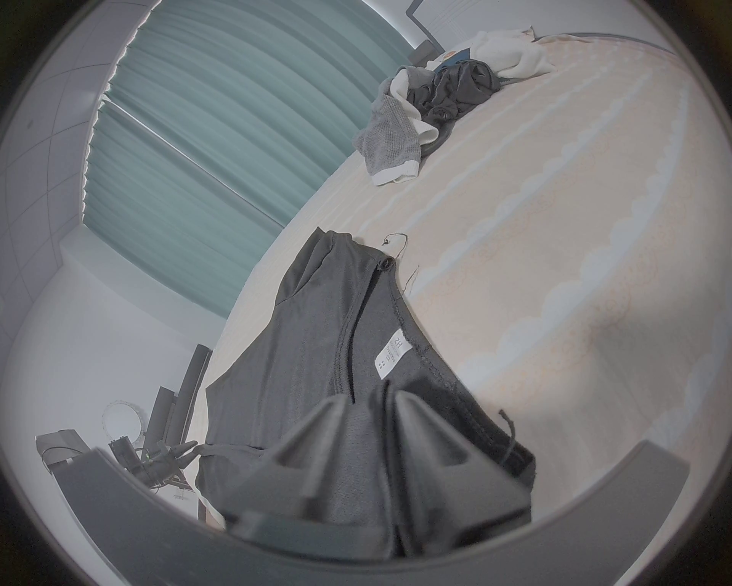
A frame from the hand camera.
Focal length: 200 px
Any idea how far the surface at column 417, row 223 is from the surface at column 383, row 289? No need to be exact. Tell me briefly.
~0.08 m
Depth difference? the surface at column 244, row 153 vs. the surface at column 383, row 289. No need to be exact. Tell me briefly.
The surface at column 244, row 153 is farther by 0.99 m.
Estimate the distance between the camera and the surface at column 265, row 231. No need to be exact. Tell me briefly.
I'd estimate 1.62 m.
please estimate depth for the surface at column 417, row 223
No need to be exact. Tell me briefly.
Its depth is about 0.19 m.
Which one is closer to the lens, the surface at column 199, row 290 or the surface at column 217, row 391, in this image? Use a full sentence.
It looks like the surface at column 217, row 391 is nearer.
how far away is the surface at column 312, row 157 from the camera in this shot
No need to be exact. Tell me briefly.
Somewhere near 1.28 m.
